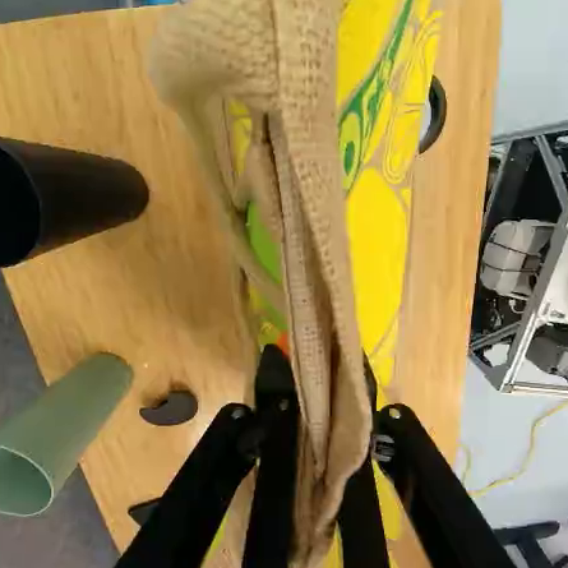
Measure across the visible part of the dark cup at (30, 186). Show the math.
Physical span: about 8.5 cm
Edges: (16, 261), (38, 145)
Apparent span = sqrt((38 - 16)^2 + (261 - 145)^2) = 118 px
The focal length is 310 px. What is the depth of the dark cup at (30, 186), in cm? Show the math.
Depth = focal length * physical span / apparent span = 310 * 8.5 / 118 = 22.3 cm
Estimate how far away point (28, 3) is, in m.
0.47
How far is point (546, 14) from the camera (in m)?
0.86
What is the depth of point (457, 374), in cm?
45.3
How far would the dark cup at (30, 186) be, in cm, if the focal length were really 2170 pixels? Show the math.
Depth = focal length * physical span / apparent span = 2170 * 8.5 / 118 = 156.3 cm
